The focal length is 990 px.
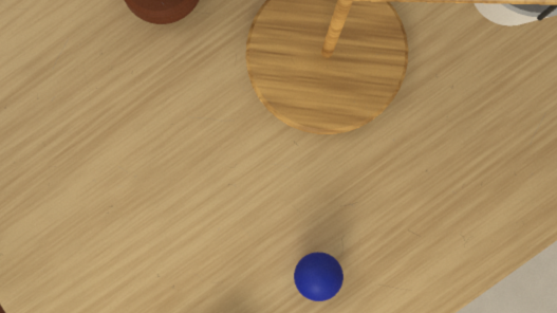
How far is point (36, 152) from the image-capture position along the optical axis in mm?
820

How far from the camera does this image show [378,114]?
0.820m

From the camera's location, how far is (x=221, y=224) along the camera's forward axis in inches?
32.20

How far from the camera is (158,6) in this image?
0.798 meters

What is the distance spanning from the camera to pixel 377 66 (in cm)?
81.8

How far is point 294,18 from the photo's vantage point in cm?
82.1

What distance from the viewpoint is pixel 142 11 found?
0.800 m
